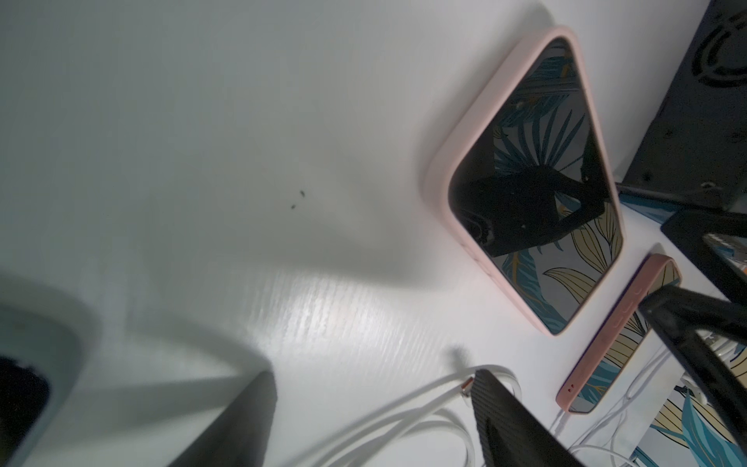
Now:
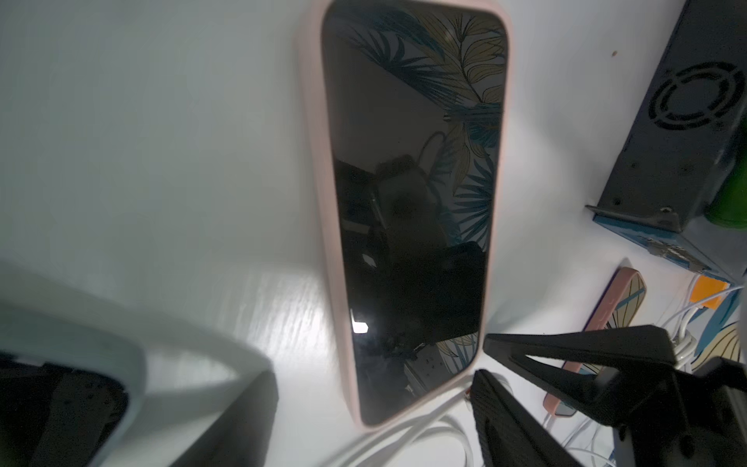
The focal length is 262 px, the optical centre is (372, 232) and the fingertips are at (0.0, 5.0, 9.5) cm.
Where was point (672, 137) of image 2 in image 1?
[721, 97]
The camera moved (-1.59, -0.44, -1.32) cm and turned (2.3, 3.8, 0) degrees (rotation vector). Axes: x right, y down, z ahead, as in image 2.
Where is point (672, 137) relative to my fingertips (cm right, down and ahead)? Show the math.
Same point in image 1: (721, 97)
Lens distortion: small, but non-square pixels can throw off triangulation
Depth: about 16.0 cm
Right of the camera: about 18.4 cm
Down from the camera: about -5.5 cm
Offset = (right, down, depth) - fingertips = (18.4, -5.5, 16.0) - (0.0, 5.0, 9.5) = (18.4, -10.5, 6.5) cm
Between the fingers? no
